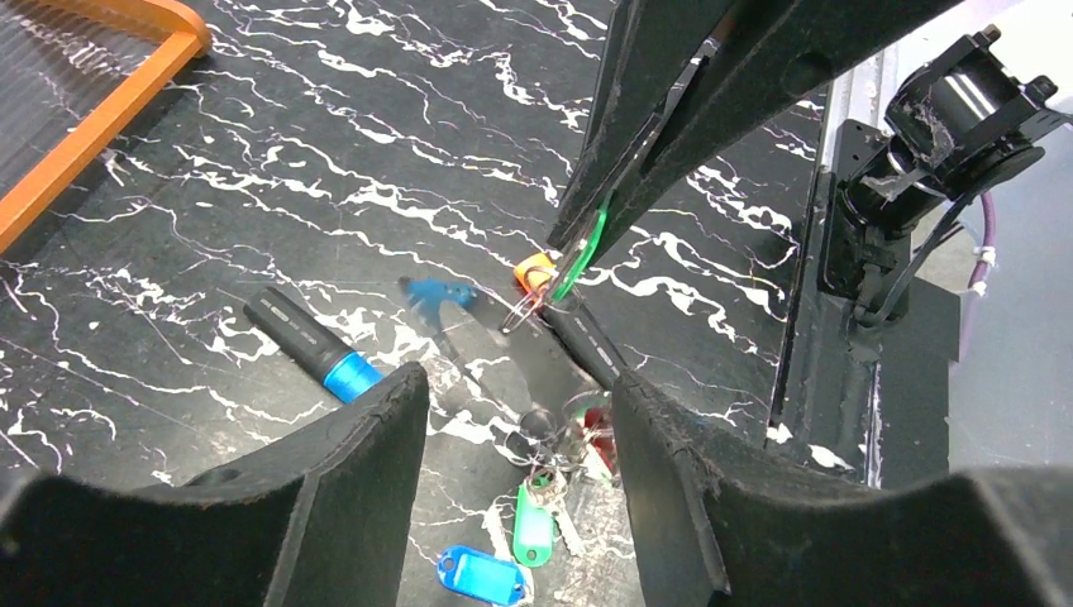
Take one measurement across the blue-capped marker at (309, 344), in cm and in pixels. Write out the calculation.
Real span ≈ 2.5 cm
Endpoints: (296, 360), (324, 328)
Apparent span = √((324 - 296)² + (360 - 328)²) = 43 px
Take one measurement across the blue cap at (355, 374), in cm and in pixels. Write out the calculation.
Real span ≈ 2.6 cm
Endpoints: (335, 395), (367, 363)
Apparent span = √((367 - 335)² + (395 - 363)²) = 45 px
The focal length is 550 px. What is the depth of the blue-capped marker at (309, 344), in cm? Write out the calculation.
Depth = focal length · real span / apparent span = 550 · 2.5 / 43 = 32.0 cm
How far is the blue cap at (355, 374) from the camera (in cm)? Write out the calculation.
Depth = focal length · real span / apparent span = 550 · 2.6 / 45 = 31.8 cm
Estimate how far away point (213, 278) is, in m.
0.349
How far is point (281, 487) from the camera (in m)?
0.066
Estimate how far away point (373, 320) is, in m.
0.352
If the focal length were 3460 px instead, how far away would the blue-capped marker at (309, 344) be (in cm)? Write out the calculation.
Depth = focal length · real span / apparent span = 3460 · 2.5 / 43 = 201.2 cm
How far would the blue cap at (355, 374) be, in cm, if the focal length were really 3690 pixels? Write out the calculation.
Depth = focal length · real span / apparent span = 3690 · 2.6 / 45 = 213.2 cm
